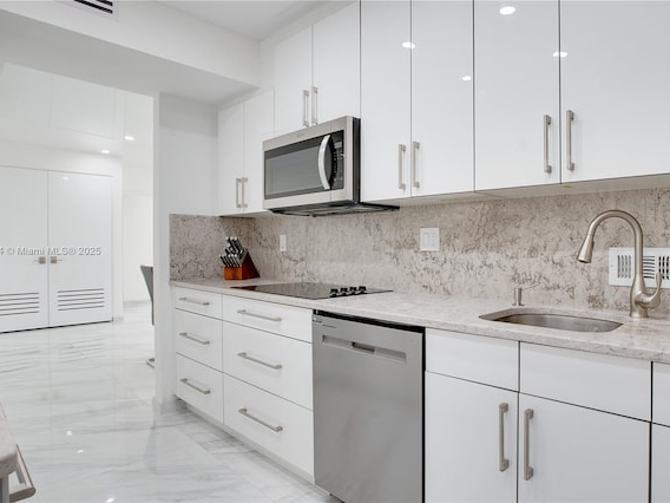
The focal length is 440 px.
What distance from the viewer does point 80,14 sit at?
6.92ft

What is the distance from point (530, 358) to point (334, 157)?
1354 millimetres

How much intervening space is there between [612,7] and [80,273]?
6283 mm

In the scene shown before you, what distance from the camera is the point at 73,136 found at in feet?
16.6

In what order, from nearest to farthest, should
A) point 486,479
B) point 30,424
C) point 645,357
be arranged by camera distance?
point 645,357, point 486,479, point 30,424

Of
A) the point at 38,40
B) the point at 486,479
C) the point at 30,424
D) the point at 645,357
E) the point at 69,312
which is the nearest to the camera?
the point at 645,357

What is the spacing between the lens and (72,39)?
216 cm

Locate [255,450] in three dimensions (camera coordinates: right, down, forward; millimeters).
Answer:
(-435, 1085, 2377)

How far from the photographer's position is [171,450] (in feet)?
7.80

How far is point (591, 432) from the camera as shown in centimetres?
118

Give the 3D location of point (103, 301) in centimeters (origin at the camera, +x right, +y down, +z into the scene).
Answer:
(-325, 70, 607)

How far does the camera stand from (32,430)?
2.60 metres

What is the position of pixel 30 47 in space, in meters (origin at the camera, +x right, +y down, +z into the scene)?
(-1.59, -1.06, 2.25)

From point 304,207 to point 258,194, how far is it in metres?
0.53

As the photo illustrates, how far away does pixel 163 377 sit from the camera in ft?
9.73

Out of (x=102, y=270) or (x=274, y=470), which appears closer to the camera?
(x=274, y=470)

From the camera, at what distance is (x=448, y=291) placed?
86.4 inches

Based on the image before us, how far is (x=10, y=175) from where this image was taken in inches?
207

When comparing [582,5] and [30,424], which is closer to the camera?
[582,5]

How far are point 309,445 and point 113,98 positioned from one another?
360 cm

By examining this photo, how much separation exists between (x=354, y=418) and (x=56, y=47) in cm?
236

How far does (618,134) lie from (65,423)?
10.7ft

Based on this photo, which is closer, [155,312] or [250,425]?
[250,425]
